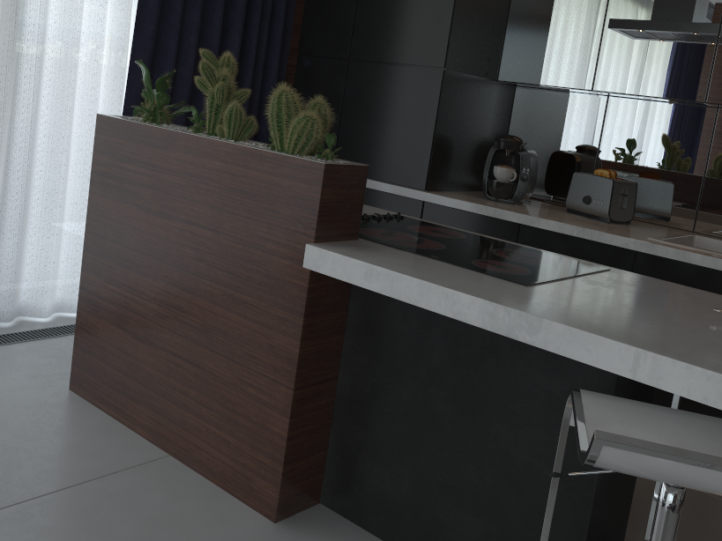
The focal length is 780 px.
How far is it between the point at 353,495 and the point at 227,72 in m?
1.25

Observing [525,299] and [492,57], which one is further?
[492,57]

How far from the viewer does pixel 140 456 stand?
236 cm

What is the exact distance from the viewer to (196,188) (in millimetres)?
2238

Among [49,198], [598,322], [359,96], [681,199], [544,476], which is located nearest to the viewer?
[598,322]

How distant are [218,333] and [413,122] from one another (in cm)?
173

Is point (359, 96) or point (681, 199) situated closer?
point (681, 199)

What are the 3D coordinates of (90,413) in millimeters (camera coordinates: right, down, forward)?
(-884, 465, 2585)

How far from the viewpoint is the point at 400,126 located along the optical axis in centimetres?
362

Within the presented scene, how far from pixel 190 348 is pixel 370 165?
1.72 meters

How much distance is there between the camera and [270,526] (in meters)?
2.11

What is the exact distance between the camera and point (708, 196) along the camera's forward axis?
343cm

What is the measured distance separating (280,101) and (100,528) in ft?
3.80

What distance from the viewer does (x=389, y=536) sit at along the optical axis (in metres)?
2.11

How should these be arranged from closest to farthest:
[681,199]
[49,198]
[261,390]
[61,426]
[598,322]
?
[598,322] < [261,390] < [61,426] < [49,198] < [681,199]

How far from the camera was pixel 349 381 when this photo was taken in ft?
7.08

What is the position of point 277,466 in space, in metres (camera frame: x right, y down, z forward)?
(-0.22, 0.51, 2.10)

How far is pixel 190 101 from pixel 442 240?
6.28 feet

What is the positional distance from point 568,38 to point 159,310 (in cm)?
231

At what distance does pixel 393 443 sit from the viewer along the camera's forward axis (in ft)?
6.81

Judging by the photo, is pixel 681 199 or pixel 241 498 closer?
pixel 241 498

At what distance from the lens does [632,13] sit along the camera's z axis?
3.37 m

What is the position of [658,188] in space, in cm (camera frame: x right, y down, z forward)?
(136, -37, 357)
